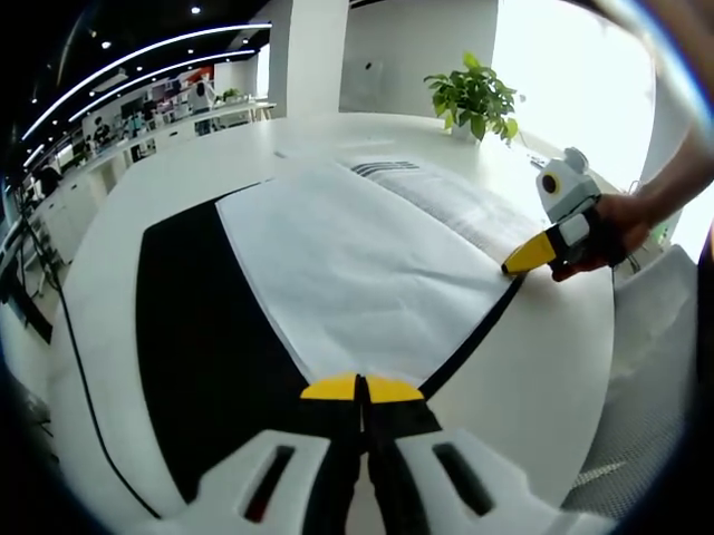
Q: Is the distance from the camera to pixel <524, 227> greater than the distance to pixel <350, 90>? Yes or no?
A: no
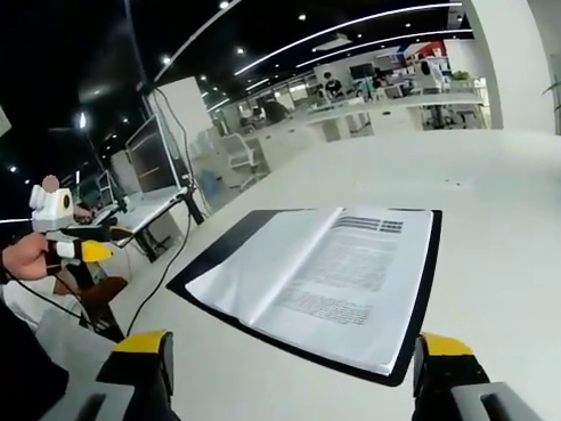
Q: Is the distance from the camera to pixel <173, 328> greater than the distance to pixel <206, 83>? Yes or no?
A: no
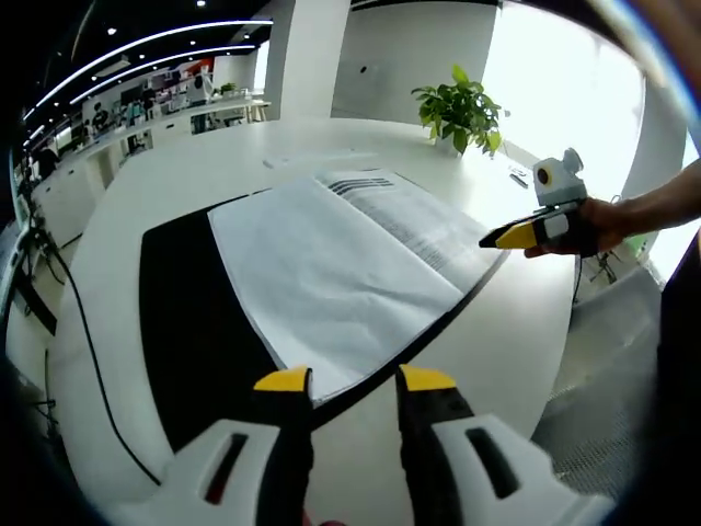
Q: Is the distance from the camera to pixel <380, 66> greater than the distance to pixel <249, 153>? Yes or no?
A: yes
